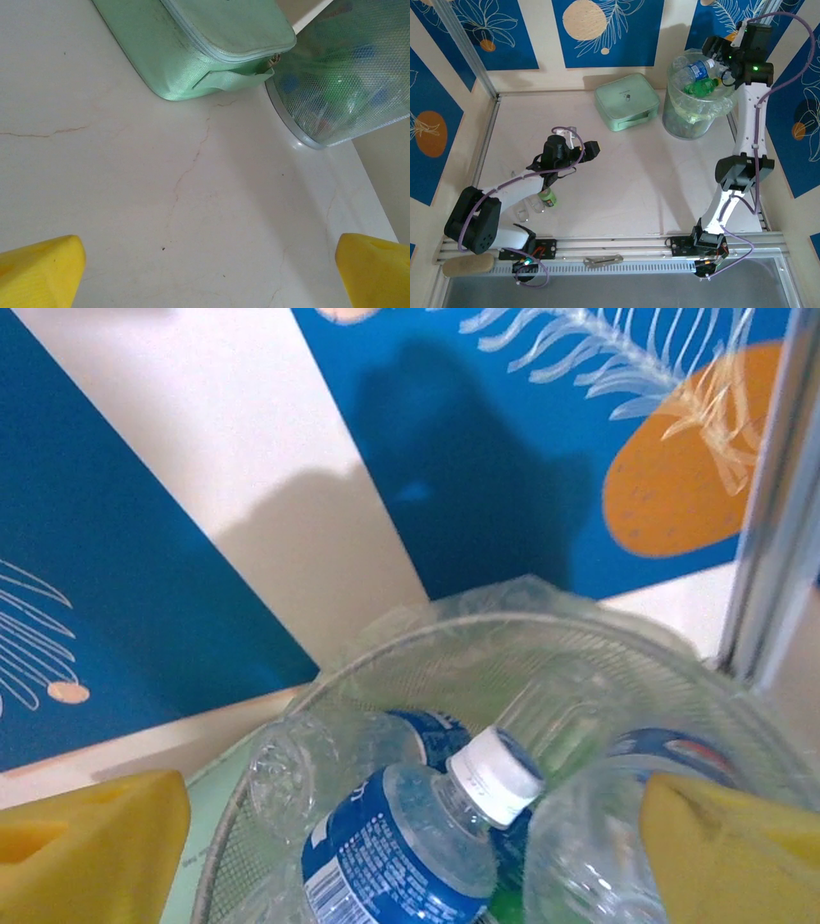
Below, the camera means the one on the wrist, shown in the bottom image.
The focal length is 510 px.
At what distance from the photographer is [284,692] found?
1.643 ft

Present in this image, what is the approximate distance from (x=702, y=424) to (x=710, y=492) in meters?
0.06

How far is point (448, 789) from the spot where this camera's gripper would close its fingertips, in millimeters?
96

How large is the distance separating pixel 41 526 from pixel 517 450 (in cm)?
31.5

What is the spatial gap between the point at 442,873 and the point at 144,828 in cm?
11.2

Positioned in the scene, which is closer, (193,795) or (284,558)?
(284,558)

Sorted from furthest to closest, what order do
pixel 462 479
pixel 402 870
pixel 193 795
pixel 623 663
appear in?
pixel 193 795, pixel 462 479, pixel 623 663, pixel 402 870

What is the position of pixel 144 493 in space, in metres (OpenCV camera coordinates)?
(-0.167, -0.078, 0.319)

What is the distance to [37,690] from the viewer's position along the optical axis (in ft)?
1.51

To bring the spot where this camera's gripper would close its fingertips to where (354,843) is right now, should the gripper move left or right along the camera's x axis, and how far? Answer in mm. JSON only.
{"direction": "left", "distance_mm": 20}

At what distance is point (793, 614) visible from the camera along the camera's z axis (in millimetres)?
414

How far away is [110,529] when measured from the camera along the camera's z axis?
33.7 centimetres

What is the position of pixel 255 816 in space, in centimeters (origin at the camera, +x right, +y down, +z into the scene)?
(-7.8, 10.4, 25.9)

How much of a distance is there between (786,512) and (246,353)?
0.36 meters

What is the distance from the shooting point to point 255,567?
37.5 centimetres

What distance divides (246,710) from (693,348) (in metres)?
0.47

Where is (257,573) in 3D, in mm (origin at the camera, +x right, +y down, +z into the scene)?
(-113, -31, 379)

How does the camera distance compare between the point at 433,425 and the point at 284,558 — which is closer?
the point at 433,425

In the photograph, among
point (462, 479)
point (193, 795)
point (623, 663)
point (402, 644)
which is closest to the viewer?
point (623, 663)

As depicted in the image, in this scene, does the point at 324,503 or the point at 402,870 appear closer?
the point at 402,870

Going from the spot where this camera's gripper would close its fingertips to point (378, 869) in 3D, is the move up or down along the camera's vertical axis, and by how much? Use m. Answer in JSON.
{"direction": "down", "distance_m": 0.050}

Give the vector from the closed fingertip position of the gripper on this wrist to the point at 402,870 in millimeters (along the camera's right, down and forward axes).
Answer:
(-3, 50, 70)

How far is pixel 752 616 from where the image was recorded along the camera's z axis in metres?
0.43

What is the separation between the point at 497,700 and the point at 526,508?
0.452 feet

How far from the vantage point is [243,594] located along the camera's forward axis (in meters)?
0.39

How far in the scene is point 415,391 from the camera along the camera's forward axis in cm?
28.6

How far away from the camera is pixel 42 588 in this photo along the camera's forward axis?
37.0cm
